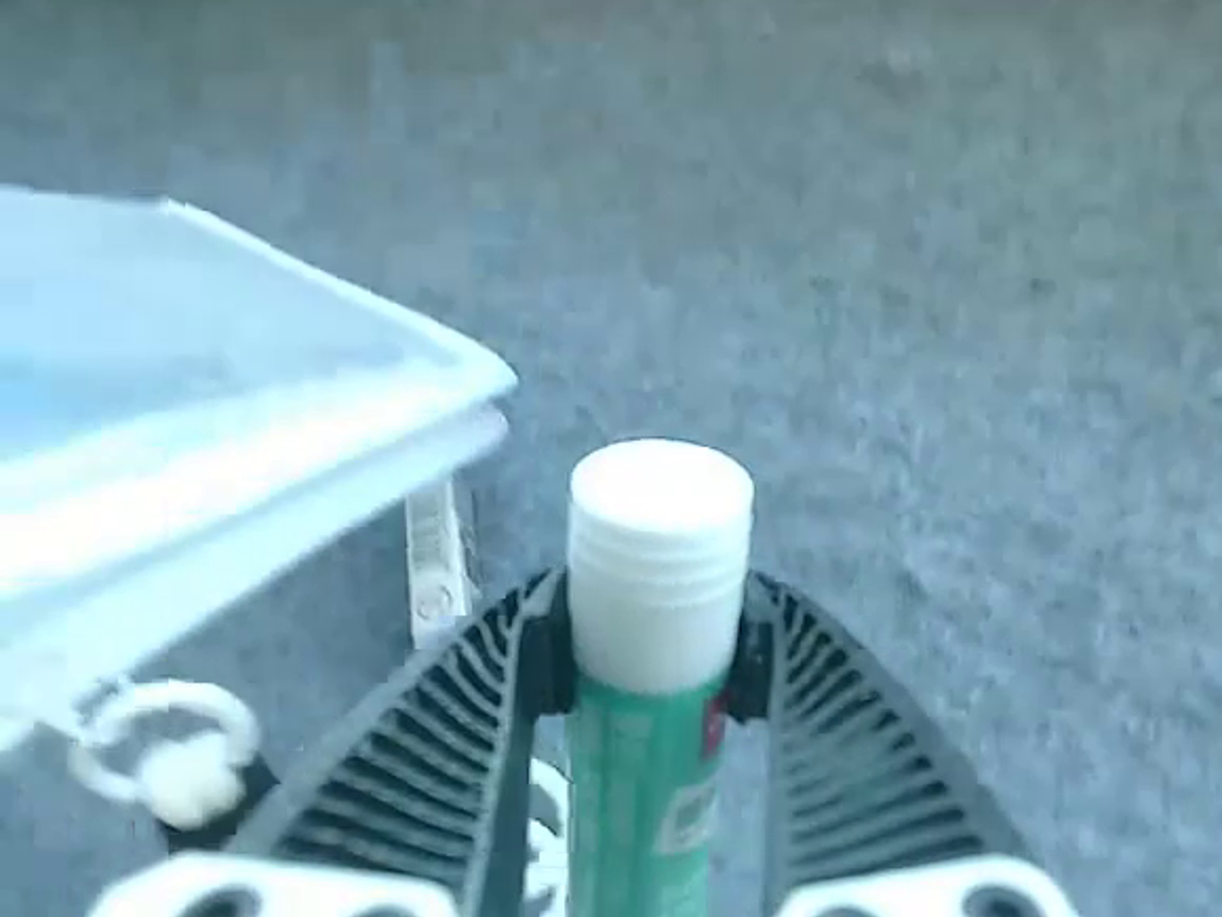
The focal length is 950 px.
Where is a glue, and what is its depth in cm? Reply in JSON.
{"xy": [635, 686], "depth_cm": 11.5}
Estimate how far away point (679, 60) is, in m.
0.39
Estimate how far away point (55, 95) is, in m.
0.47
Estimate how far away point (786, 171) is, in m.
0.35
